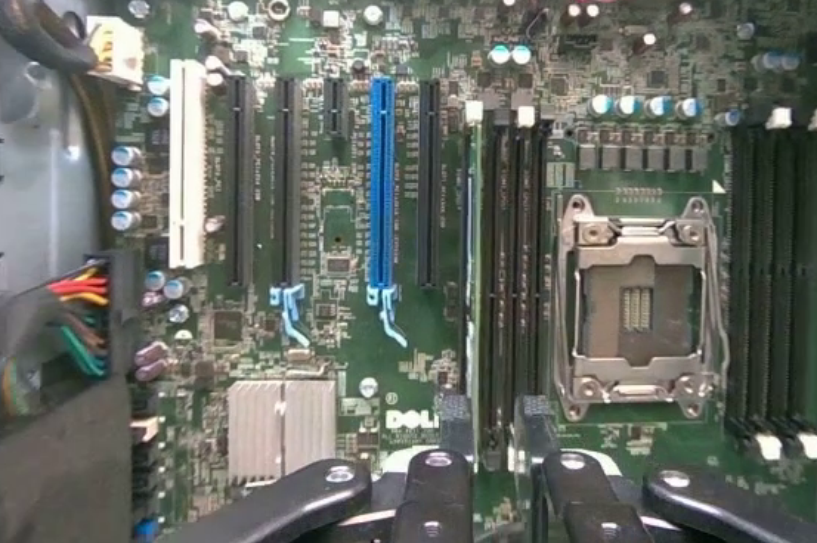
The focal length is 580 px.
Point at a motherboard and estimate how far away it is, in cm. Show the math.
Pixel: (489, 188)
Endpoints: (140, 252), (816, 230)
Size in the image = √((816 − 140)² + (252 − 230)²) = 676 px
Physical size ≈ 30.9 cm
Distance = focal length × physical size / size in the image = 580 × 30.9 / 676 = 26.5 cm
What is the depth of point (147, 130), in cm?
25.1
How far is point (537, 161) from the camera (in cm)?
26.1
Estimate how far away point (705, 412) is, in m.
0.273
